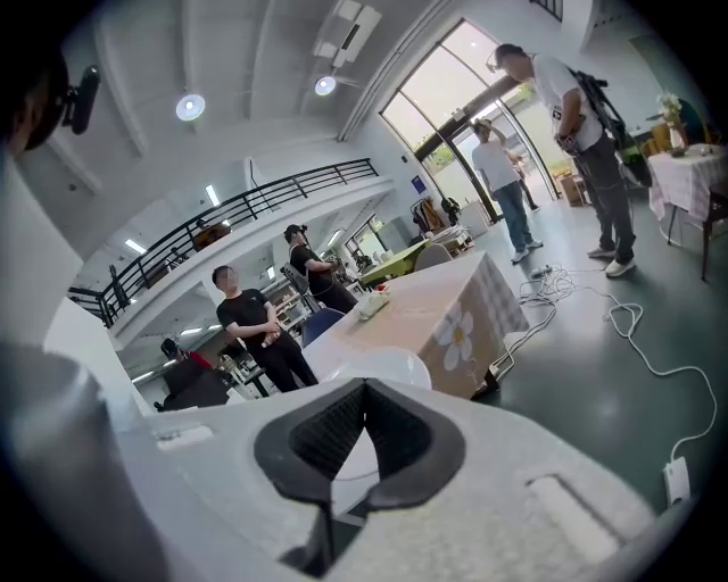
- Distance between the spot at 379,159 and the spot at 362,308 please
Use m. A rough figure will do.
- about 5.37 meters
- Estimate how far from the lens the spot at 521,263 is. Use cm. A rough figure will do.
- about 158 centimeters
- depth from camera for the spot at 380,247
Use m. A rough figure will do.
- about 5.64 meters
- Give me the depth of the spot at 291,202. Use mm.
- about 3401 millimeters
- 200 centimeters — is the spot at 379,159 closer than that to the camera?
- no
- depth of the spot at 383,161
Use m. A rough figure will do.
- about 4.27 meters
